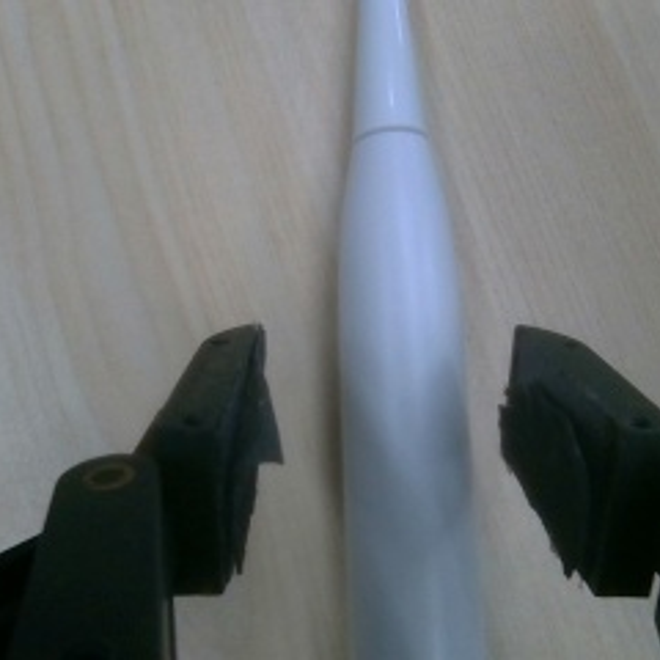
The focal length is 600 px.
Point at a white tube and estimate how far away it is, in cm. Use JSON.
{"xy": [416, 603], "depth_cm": 10.8}
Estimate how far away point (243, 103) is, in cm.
13.7
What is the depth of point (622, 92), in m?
0.142
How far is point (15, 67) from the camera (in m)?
0.136
